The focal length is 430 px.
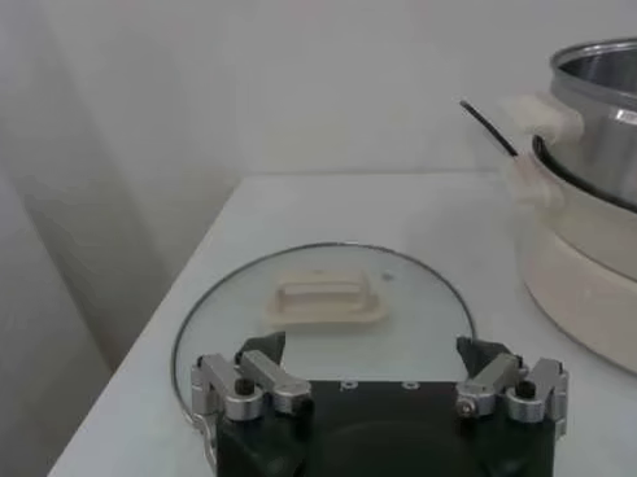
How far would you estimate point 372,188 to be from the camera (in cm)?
65.8

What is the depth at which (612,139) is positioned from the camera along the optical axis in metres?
0.286

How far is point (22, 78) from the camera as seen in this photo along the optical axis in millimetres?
689

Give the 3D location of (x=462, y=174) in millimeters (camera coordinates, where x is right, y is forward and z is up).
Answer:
(233, 674, 103)

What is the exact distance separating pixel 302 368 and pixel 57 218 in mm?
664

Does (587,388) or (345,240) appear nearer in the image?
(587,388)

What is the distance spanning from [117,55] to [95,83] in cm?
6.2

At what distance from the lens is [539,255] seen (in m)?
0.405

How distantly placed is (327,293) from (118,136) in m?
0.518

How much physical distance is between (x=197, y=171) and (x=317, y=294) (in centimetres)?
43.2

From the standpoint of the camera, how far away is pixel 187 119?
27.30 inches

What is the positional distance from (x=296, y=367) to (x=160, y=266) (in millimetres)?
561

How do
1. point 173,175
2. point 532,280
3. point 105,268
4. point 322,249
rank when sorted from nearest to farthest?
point 532,280 < point 322,249 < point 173,175 < point 105,268

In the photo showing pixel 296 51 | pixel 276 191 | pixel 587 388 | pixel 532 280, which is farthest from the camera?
pixel 276 191

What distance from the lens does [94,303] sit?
937 mm

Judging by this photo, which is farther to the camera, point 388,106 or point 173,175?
point 173,175

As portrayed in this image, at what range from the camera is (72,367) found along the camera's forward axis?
72.5 centimetres

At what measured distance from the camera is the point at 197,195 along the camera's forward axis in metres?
0.763

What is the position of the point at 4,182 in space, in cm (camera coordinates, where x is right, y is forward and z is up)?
(-43.1, 61.6, 7.8)

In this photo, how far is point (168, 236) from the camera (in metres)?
0.819

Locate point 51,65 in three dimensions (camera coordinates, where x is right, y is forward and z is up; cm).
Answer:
(-40.3, 67.3, 26.2)

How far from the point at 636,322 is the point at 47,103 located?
832 millimetres

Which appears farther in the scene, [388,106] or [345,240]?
[388,106]
